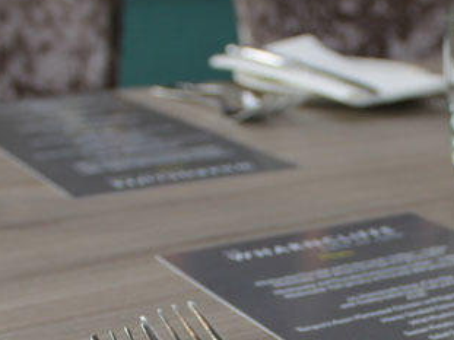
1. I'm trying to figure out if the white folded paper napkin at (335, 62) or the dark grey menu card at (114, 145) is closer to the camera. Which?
dark grey menu card
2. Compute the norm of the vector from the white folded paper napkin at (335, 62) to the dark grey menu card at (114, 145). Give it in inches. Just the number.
8.8
